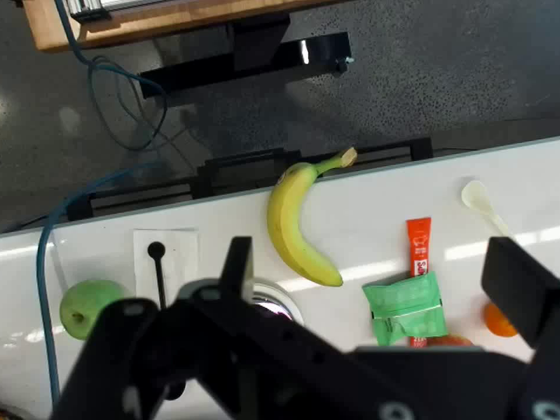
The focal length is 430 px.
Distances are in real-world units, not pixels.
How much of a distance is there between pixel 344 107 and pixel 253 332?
1.375 metres

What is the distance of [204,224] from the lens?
21.88 inches

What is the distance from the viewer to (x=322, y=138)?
1410 millimetres

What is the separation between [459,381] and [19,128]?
1.534 meters

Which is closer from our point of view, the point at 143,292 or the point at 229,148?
the point at 143,292

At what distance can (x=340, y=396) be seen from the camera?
0.072 meters

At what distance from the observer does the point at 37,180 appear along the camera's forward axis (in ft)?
4.461

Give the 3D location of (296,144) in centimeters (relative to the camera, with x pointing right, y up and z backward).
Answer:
(5.4, 21.4, -140.3)

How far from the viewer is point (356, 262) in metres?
0.587

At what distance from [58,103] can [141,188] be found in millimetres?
866

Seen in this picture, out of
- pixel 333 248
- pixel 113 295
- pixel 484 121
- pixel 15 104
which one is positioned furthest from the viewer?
pixel 484 121

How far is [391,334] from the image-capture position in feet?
1.916

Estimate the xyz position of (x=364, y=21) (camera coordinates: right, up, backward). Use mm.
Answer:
(270, 600, -1367)

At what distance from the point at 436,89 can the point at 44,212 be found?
1332mm

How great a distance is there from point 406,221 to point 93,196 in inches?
17.72

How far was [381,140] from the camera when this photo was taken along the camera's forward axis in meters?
1.431

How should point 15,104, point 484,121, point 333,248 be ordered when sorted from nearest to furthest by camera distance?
point 333,248
point 15,104
point 484,121

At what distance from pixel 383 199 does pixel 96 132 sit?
107.6cm

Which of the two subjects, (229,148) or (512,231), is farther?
(229,148)

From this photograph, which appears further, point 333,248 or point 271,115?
point 271,115

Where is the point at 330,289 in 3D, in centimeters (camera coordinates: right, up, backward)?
(6.9, -11.0, -59.0)

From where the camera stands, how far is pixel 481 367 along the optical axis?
90mm

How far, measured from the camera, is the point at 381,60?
1.391 m
